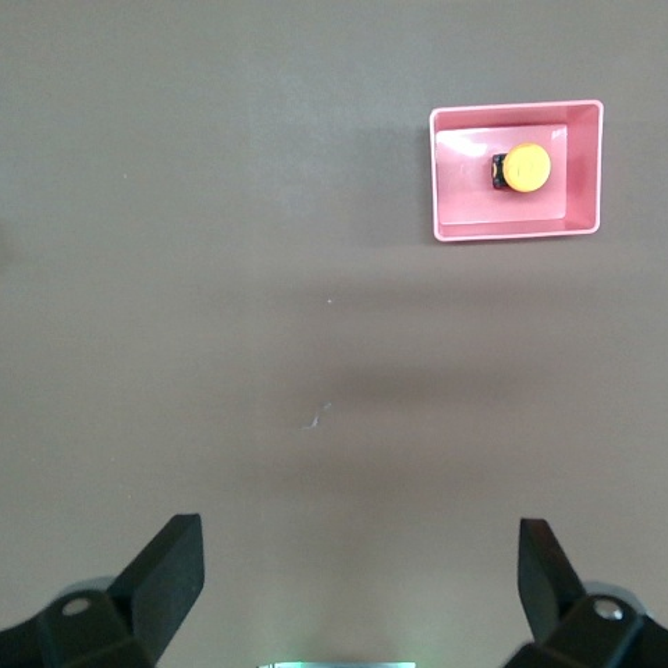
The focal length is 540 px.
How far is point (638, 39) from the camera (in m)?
0.495
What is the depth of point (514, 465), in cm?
59.9
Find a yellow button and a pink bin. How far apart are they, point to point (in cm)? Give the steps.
Yellow button: at (526, 163), depth: about 44.2 cm
Pink bin: at (468, 135), depth: about 51.3 cm
Difference across the image: about 6.3 cm
Depth difference = 51.3 - 44.2 = 7.1 cm
Total distance = sqrt(difference across the image^2 + depth difference^2) = sqrt(6.3^2 + 7.1^2) = 9.5 cm
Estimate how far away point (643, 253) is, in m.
0.544
